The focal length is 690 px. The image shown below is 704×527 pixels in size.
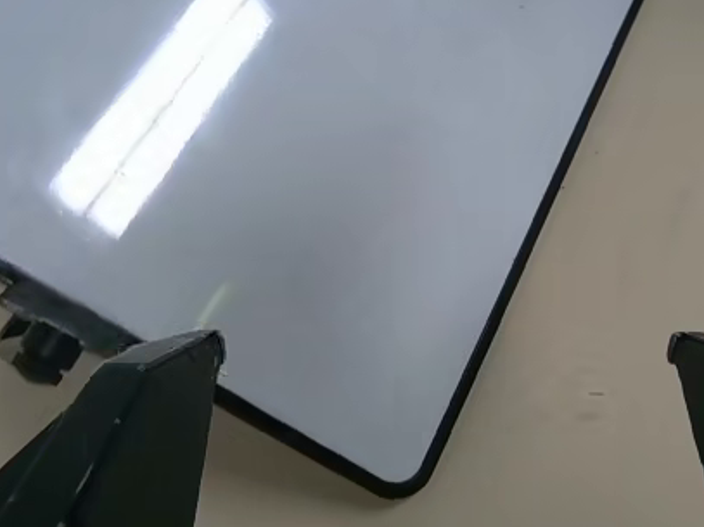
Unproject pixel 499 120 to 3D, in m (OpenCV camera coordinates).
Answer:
(0.050, -0.049, 0.232)

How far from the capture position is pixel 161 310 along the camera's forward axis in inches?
6.70

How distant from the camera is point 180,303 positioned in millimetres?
173

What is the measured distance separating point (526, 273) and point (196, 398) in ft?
0.497

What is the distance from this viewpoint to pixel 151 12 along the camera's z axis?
0.599 feet

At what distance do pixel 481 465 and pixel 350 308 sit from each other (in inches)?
2.32

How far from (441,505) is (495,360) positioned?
4.8 cm

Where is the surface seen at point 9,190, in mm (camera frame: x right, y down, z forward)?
(-77, -16, 157)

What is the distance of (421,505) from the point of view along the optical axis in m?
0.188

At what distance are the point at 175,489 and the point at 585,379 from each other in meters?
0.148

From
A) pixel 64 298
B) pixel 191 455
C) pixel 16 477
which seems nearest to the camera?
pixel 16 477

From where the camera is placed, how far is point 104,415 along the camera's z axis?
69mm

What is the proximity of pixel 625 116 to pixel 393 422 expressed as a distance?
0.478 ft

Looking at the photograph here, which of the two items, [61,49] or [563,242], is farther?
[563,242]

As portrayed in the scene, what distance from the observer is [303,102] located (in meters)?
0.203

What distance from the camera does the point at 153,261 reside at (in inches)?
6.74

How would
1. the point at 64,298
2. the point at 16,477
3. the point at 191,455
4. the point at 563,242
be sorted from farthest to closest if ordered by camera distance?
the point at 563,242 > the point at 64,298 > the point at 191,455 > the point at 16,477

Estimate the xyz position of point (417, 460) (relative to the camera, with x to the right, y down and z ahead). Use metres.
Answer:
(0.019, 0.056, 0.188)

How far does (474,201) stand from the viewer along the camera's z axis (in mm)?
220

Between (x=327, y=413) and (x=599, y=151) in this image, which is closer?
(x=327, y=413)

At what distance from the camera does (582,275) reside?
217 mm

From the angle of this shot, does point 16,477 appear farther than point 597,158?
No
